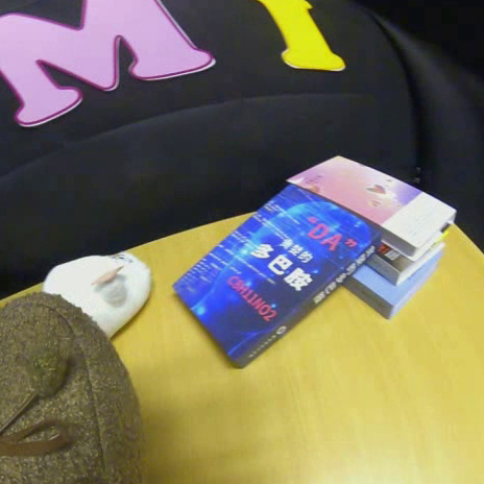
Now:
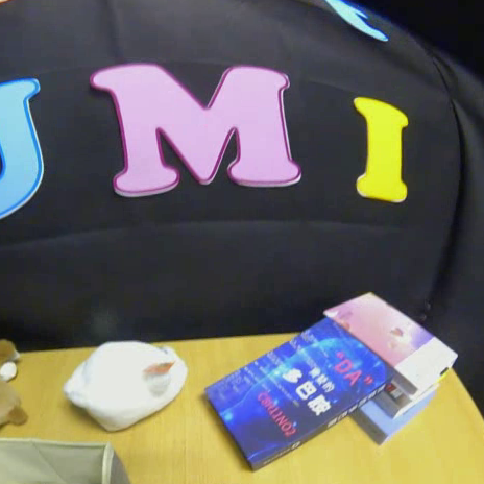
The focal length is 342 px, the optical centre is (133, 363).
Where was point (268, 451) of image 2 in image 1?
[249, 341]
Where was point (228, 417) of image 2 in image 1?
[201, 311]
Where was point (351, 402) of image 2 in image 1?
[335, 270]
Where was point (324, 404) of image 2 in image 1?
[304, 277]
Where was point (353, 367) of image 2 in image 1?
[330, 231]
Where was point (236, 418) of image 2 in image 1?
[209, 311]
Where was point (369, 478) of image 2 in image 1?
[382, 360]
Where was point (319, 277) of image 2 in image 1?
[280, 153]
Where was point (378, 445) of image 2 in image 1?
[386, 319]
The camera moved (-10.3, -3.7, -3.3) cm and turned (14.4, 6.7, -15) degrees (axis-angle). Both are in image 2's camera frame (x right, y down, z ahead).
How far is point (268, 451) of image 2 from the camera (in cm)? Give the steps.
In image 1: (249, 341)
Lens distortion: too large to triangulate
Depth ~ 43.1 cm
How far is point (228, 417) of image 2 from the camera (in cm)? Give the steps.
In image 1: (201, 311)
Lens distortion: too large to triangulate
Depth ~ 49.6 cm
